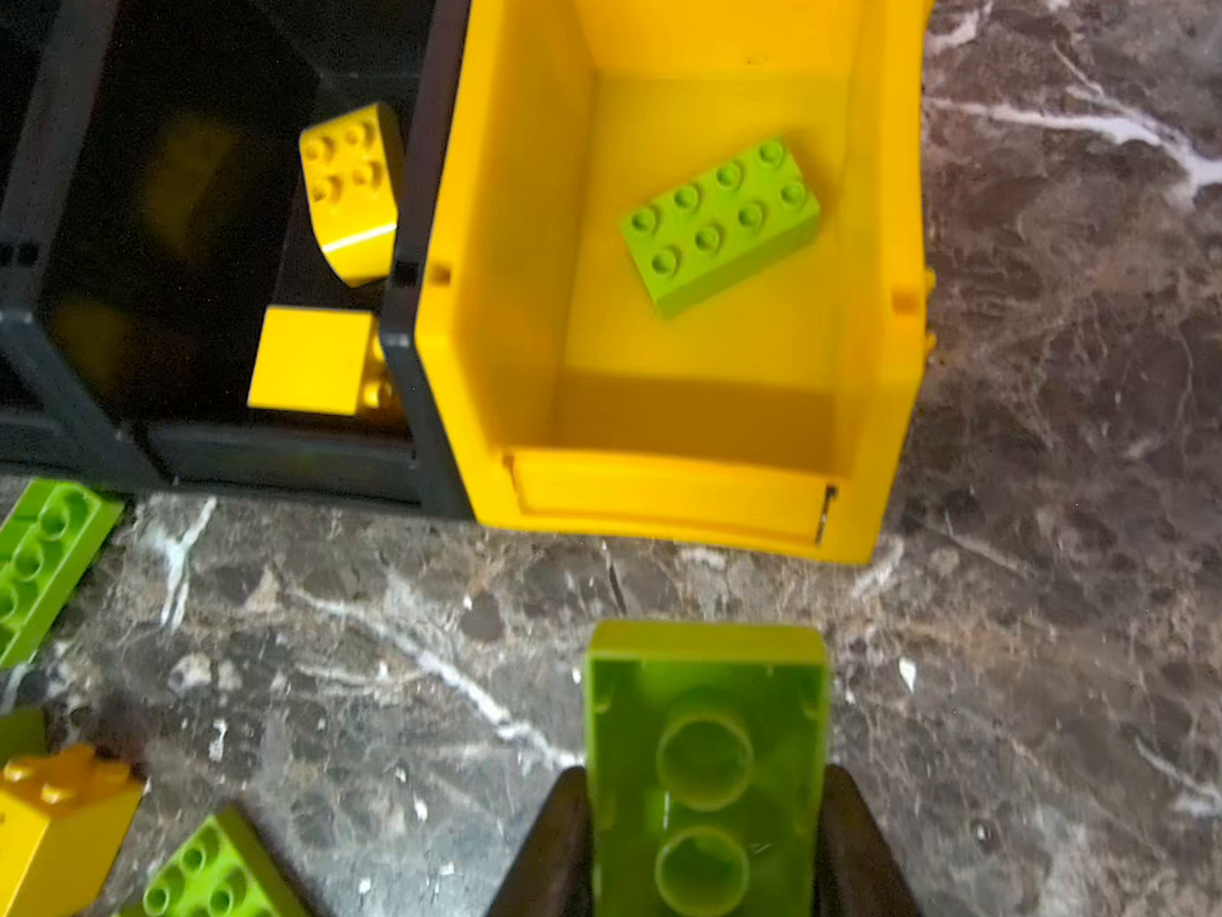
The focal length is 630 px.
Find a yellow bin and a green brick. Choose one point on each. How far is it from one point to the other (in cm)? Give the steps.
Yellow bin: at (699, 5), depth ≈ 21.1 cm
Green brick: at (743, 215), depth ≈ 21.0 cm
Gap in the image plane ≈ 6.8 cm
Depth gap = 21.1 - 21.0 = 0.1 cm
Total distance = √(gap in the image plane² + depth gap²) = √(6.8² + 0.1²) = 6.8 cm
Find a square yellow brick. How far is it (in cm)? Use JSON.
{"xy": [24, 859], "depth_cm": 19.6}
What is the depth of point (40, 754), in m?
0.230
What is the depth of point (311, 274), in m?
0.247
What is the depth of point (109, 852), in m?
0.220
